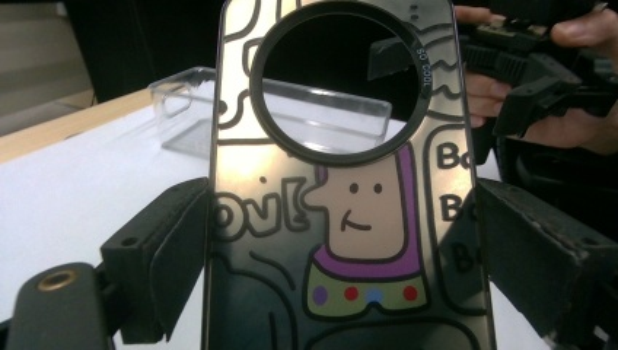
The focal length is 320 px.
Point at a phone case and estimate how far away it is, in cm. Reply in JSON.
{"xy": [344, 264], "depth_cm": 7.6}
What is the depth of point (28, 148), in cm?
37.8
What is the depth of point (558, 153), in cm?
35.7
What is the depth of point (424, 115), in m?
0.085
